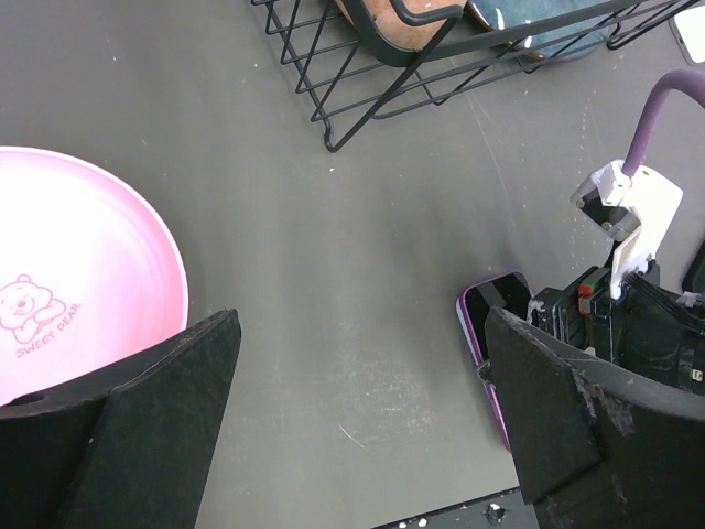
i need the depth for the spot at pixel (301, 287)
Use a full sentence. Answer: Measured from the camera, the spot at pixel (301, 287) is 33.5 cm away.
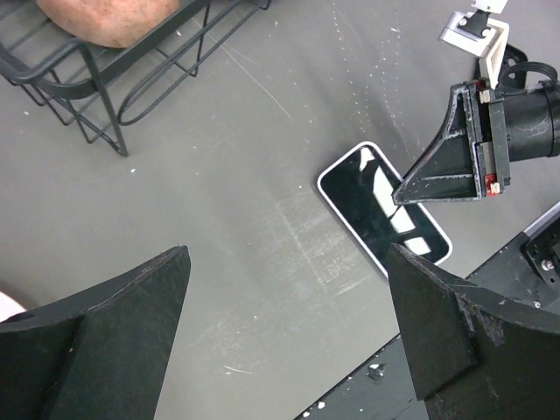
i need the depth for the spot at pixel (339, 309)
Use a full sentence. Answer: Measured from the camera, the spot at pixel (339, 309) is 35.7 cm away.
